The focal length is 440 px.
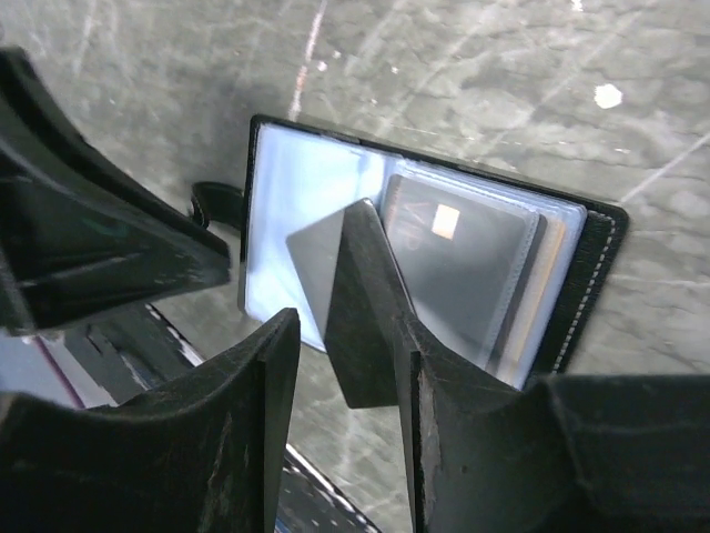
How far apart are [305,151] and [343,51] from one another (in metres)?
0.043

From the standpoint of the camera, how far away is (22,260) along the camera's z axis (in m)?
0.166

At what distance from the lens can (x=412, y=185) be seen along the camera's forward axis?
162 mm

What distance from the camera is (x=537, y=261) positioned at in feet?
0.470

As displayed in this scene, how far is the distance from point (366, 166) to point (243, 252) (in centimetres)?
9.4

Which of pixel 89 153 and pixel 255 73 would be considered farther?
pixel 255 73

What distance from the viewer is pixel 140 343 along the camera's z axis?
330 millimetres

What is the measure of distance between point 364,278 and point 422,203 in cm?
4.1

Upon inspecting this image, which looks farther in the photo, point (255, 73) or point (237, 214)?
point (237, 214)

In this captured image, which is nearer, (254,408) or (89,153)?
(254,408)

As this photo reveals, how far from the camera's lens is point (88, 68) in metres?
0.289

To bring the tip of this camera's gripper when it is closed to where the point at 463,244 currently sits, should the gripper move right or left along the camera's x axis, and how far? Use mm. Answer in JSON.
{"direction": "right", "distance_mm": 38}

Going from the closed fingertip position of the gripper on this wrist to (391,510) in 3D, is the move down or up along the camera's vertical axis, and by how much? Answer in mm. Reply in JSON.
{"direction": "down", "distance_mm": 109}

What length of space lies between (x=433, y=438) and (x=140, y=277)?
167mm

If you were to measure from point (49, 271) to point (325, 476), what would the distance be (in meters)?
0.171

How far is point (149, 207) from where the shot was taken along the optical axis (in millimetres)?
190

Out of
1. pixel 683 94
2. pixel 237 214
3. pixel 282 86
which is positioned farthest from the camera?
pixel 237 214

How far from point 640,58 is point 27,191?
0.209 meters

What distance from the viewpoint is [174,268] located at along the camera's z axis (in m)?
0.196

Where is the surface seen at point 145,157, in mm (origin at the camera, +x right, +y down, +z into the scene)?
(-137, -67, 273)

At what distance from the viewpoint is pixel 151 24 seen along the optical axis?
0.243 m

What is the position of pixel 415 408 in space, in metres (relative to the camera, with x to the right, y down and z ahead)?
(0.011, 0.029, 0.089)

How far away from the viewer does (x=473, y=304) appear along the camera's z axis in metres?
0.156

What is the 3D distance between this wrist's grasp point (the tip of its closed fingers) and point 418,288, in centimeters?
3.1

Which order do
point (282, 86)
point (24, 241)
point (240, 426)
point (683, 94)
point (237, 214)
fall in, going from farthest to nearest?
point (237, 214) → point (282, 86) → point (24, 241) → point (683, 94) → point (240, 426)

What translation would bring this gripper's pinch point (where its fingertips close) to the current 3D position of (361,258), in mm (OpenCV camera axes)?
(2, -19, 32)

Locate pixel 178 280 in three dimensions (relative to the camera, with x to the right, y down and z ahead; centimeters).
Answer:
(-8.5, 0.8, 19.9)
